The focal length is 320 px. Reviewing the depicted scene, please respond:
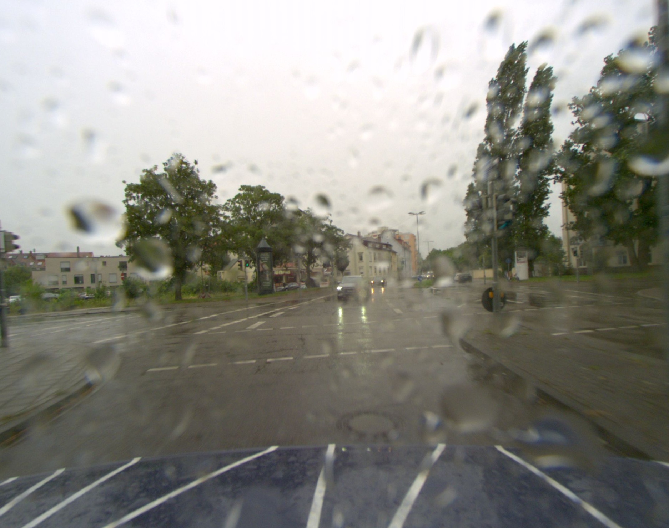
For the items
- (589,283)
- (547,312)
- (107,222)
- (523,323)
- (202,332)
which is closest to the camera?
(523,323)

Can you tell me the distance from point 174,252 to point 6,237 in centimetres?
2053

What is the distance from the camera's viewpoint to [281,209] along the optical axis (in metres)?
33.9

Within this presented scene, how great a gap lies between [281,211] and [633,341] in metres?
30.9

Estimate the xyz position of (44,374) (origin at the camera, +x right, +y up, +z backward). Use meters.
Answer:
(-5.38, -2.06, -5.87)

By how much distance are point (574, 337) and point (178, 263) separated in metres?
27.2

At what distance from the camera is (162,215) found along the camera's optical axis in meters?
25.2

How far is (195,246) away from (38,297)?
108 ft

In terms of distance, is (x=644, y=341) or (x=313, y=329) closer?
(x=644, y=341)

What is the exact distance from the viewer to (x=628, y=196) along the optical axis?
38.9 metres

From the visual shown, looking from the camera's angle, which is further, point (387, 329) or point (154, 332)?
point (154, 332)

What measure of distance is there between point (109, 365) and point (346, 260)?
2762 inches

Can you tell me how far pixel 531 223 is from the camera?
143ft

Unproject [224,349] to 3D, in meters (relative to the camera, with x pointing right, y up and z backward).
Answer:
(-2.72, -2.10, -7.86)

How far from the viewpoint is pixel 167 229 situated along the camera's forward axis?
2575cm

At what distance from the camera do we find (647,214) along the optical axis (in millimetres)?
34578

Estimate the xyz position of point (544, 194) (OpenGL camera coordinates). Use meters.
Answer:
(27.63, 9.07, -43.51)

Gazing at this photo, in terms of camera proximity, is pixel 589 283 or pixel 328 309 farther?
pixel 589 283

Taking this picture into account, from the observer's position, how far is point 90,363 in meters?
7.01

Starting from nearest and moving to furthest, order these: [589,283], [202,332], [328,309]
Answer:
1. [202,332]
2. [328,309]
3. [589,283]

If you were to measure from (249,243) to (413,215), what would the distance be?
19908 millimetres

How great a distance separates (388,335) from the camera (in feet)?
28.6

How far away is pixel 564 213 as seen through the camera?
2181 inches
